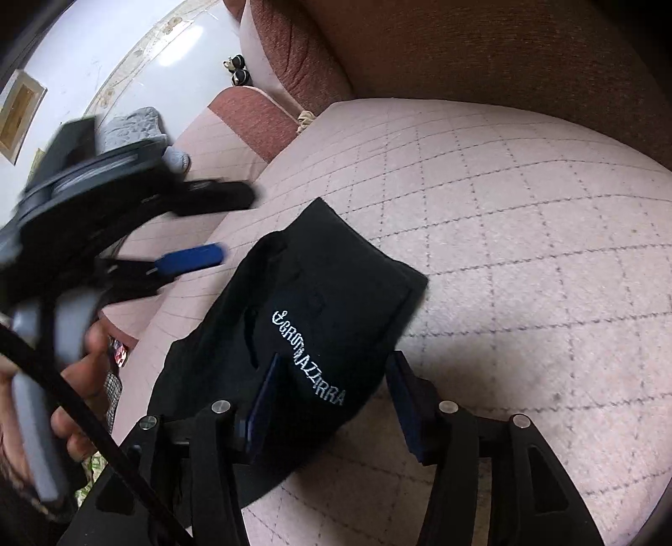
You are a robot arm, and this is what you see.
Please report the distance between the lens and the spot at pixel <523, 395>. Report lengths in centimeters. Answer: Around 8.2 cm.
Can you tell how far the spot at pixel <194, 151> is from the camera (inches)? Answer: Around 19.0 in.
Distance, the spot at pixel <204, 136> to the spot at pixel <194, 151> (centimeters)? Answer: Around 4.6 cm.
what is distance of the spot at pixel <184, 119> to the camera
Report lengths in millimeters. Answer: Around 590 mm.
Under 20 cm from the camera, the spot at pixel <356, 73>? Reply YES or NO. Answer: NO.
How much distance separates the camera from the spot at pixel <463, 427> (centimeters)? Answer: Around 6.4 cm.
